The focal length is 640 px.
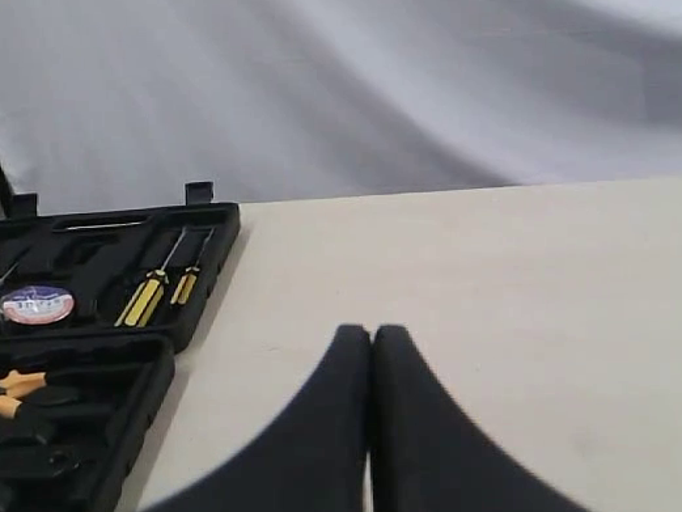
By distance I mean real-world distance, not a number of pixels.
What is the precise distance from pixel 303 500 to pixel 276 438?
0.016 m

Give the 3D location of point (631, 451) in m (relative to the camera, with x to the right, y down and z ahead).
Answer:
(0.154, 0.103, 0.352)

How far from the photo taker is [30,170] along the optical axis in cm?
104.4

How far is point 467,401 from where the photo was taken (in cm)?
39.9

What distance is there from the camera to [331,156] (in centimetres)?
92.6

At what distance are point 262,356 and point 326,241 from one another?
16.6 centimetres

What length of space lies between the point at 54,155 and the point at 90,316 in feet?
2.021

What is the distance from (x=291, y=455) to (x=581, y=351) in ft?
1.272

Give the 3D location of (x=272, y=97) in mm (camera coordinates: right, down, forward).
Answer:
(-96, -223, 899)

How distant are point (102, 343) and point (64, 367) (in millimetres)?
28

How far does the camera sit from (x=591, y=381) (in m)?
0.400

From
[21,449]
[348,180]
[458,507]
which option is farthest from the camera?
[348,180]

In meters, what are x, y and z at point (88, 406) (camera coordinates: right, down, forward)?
(-0.156, 0.093, 0.415)

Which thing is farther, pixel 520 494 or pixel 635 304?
pixel 635 304

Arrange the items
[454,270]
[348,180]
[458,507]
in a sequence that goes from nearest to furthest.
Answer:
[458,507] < [454,270] < [348,180]

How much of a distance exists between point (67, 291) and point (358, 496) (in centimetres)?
51.2

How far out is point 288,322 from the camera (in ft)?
1.640

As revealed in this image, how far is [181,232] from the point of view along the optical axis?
2.044 ft

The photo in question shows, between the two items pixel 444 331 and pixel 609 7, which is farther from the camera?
pixel 609 7

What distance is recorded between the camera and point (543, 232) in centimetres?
56.5

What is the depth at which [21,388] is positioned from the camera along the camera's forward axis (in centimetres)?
43.6

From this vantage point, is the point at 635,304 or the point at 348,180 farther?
the point at 348,180

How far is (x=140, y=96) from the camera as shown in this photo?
941 mm
